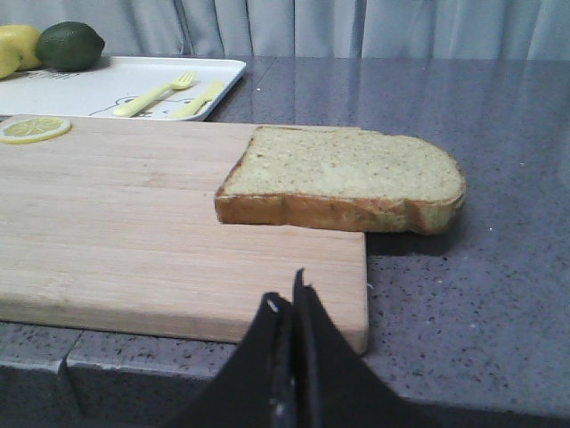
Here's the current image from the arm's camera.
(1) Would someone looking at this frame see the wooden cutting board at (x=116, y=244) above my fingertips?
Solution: yes
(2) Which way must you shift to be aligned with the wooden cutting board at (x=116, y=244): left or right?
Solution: left
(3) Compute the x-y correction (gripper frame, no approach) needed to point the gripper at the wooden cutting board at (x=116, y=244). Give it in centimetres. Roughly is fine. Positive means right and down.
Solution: -9, 3
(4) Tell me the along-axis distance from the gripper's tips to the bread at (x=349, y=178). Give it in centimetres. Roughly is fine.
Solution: 15
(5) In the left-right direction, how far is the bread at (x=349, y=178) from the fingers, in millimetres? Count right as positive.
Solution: 36
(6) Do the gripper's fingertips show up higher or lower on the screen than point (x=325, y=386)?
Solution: higher
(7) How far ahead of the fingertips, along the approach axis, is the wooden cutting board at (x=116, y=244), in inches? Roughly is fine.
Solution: 5
